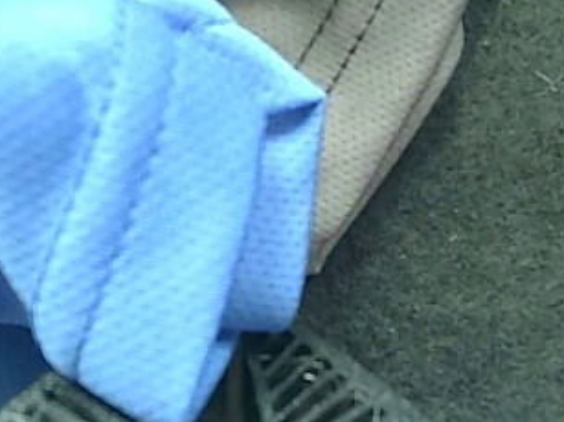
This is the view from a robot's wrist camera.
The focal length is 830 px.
less depth (the spot at 236,142 vs the spot at 388,206) - the spot at 236,142
the spot at 340,261 depth (from camera) - 14 centimeters
camera-nearest of the spot at 439,211 and the spot at 177,24 - the spot at 177,24
the spot at 254,353 camera depth - 12 centimeters
